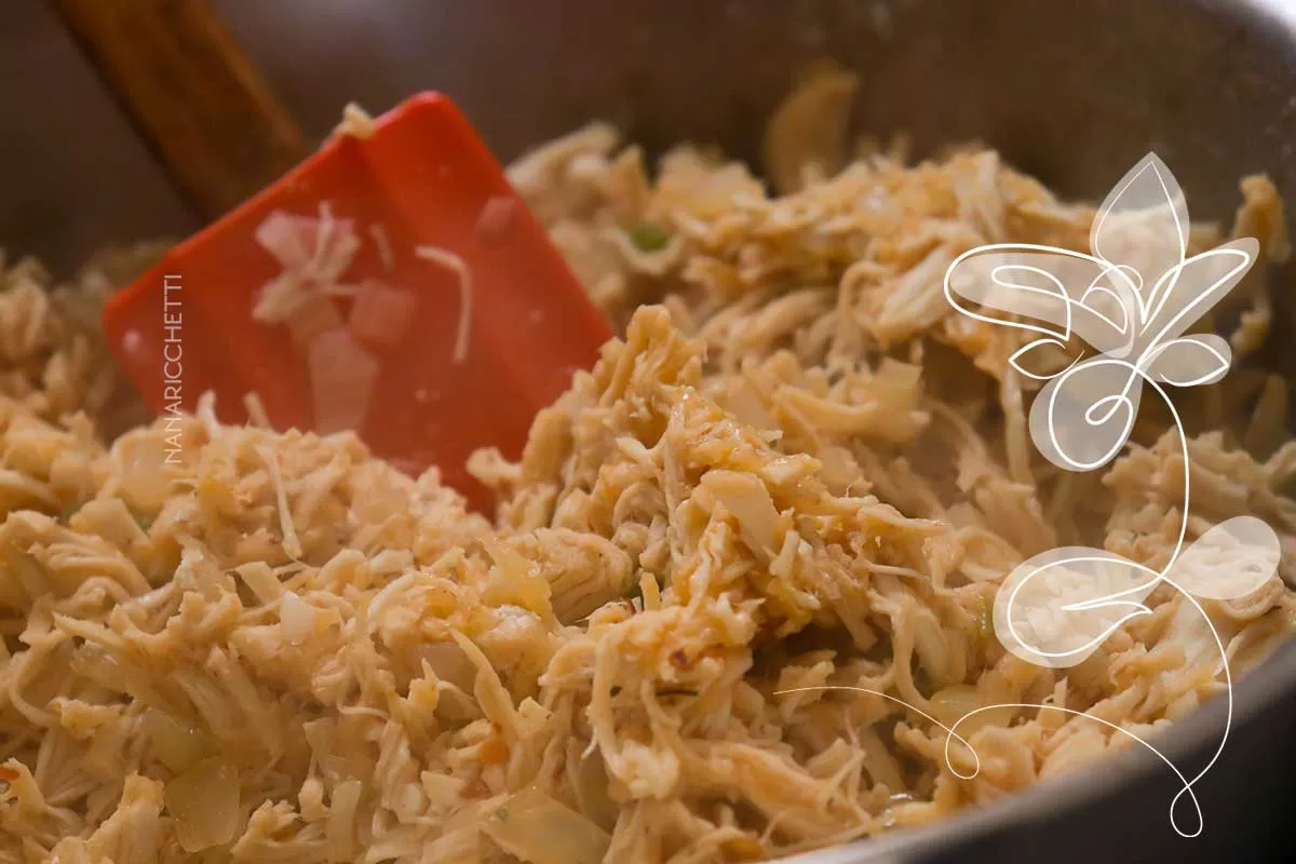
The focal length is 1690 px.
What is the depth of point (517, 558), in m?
0.20
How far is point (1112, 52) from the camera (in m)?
0.24
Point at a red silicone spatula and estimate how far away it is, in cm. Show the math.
Position in the image: (422, 362)
Edge pixels: (104, 319), (582, 292)
Size in the image = sqrt((582 - 104)^2 + (319 - 292)^2) = 479 px
Physical size ≈ 6.8 cm
Distance = focal length * physical size / size in the image = 1690 * 6.8 / 479 = 24.0 cm
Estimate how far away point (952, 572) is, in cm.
19.5
